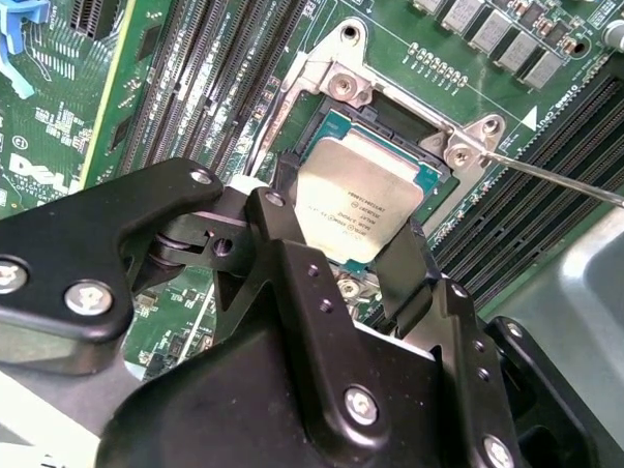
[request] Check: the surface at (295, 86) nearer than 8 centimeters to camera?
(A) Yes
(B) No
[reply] B
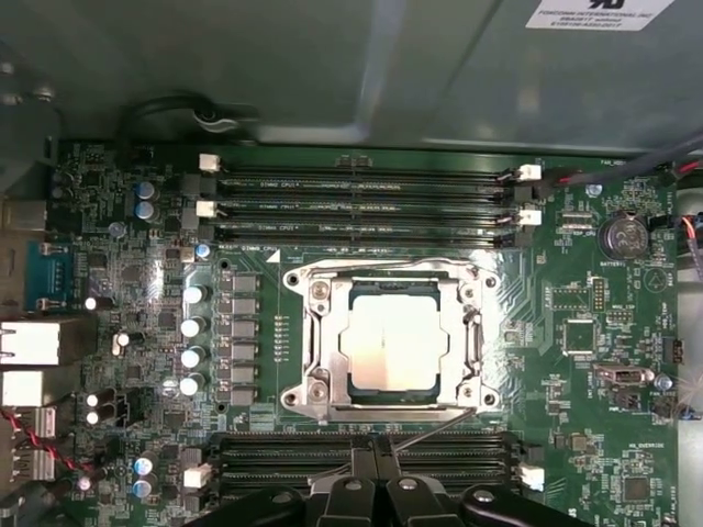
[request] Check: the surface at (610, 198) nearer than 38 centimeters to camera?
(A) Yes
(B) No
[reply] A
